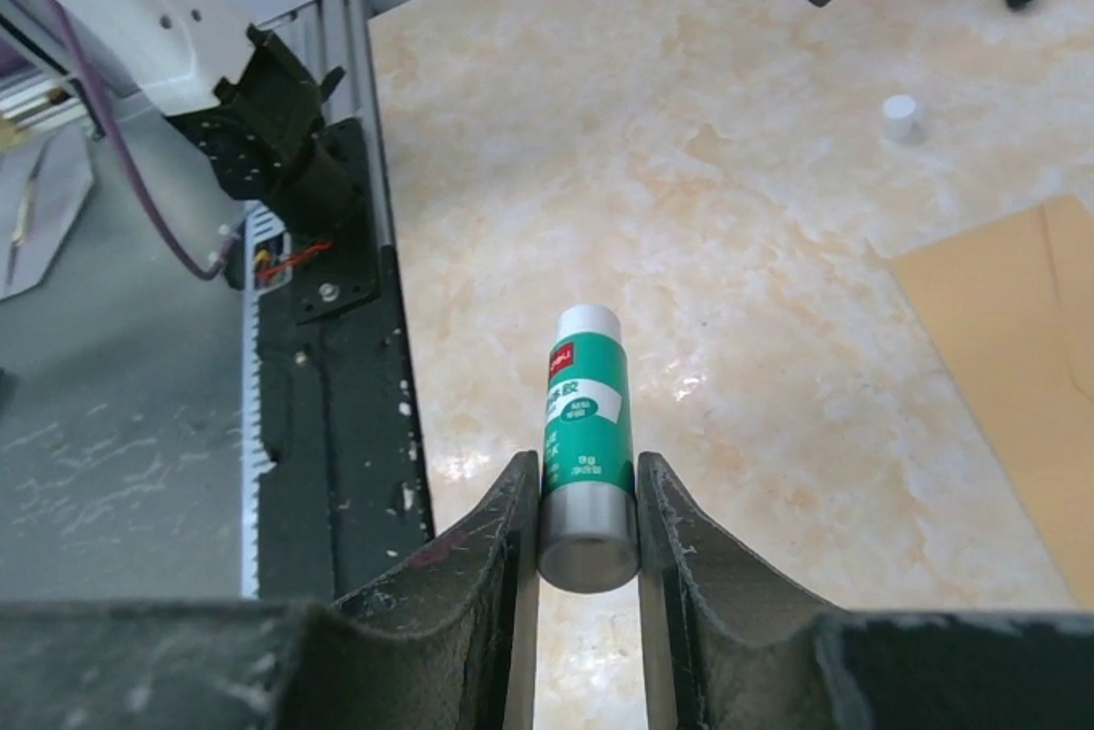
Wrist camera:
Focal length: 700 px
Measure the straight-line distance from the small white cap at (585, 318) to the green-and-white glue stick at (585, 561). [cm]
It's about 6.3 cm.
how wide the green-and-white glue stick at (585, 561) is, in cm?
Somewhere near 1.8 cm.
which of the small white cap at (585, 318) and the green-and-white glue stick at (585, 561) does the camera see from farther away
The small white cap, by depth.
